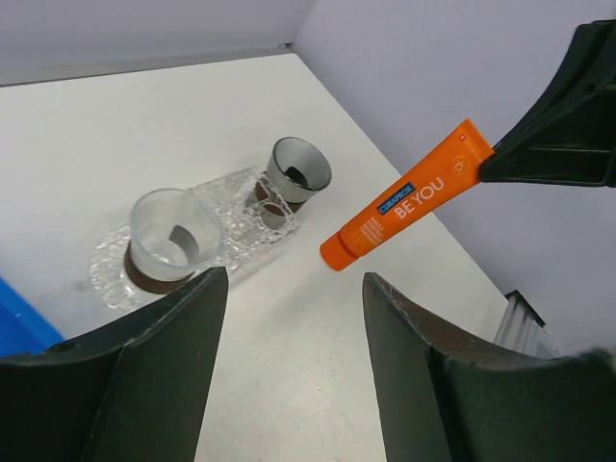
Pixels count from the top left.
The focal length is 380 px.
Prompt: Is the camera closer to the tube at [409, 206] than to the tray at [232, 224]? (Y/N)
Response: Y.

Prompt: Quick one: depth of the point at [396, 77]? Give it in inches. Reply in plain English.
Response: From where the picture was taken, the point at [396, 77] is about 30.0 in away.

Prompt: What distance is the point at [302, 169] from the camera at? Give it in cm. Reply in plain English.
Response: The range from the camera to the point at [302, 169] is 51.4 cm.

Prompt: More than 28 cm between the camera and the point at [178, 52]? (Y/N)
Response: Y.

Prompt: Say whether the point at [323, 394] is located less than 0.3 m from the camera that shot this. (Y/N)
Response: N.

